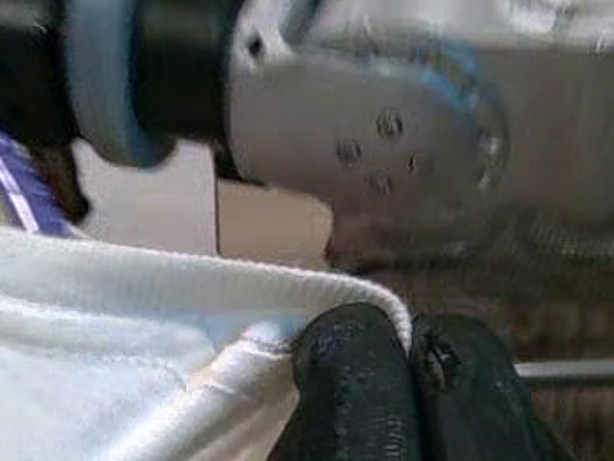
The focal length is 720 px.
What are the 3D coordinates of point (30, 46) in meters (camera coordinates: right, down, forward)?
(-0.058, -0.038, 0.156)

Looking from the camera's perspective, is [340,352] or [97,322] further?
[97,322]

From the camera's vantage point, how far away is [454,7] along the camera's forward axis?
0.144 m

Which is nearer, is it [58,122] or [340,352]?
[340,352]

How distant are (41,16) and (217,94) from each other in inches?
1.54

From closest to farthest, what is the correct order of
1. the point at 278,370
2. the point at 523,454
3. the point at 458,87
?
the point at 523,454 < the point at 278,370 < the point at 458,87

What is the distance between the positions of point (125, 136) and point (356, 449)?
4.80 inches

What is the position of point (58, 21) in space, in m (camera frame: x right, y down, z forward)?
(-0.053, -0.044, 0.158)

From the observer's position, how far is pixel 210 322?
108mm

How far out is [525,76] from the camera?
0.461 feet

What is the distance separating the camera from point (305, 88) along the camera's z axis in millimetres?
153

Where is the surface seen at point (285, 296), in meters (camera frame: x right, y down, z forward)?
(-0.003, 0.010, 0.104)

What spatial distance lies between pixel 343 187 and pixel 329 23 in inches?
1.39

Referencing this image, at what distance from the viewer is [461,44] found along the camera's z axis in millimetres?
141

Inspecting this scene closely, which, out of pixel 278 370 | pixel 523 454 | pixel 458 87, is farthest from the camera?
pixel 458 87

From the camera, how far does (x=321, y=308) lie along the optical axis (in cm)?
10.0

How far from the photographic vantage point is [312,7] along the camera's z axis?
160 millimetres

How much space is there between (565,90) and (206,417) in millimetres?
93

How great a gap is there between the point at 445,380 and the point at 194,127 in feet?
0.367

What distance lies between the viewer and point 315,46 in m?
0.151

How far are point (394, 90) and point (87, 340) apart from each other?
7.8 centimetres

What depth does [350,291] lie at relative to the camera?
99 millimetres

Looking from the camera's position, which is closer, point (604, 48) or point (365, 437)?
point (365, 437)
